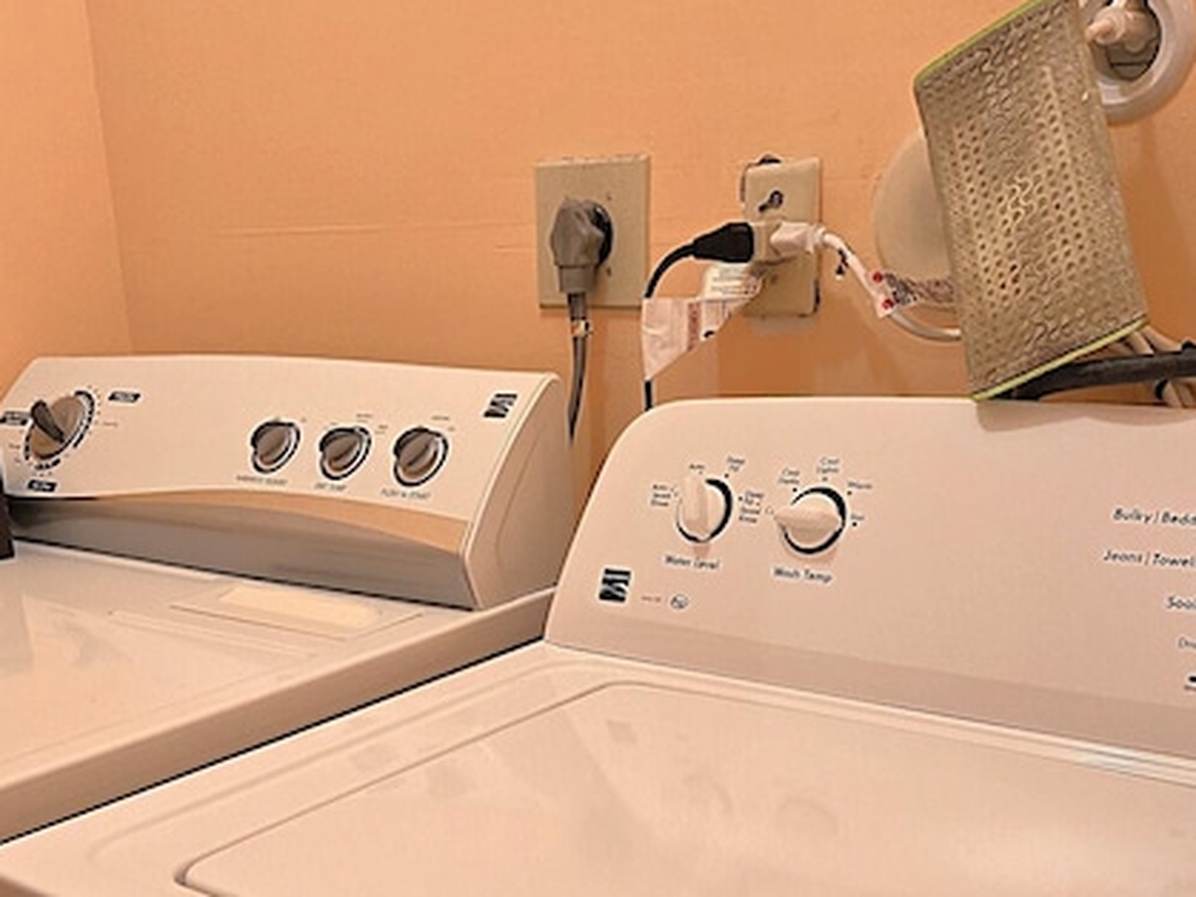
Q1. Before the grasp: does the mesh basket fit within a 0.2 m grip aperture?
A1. yes

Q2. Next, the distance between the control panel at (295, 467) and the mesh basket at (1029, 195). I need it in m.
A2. 0.58 m

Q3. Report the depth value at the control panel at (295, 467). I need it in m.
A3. 1.44 m

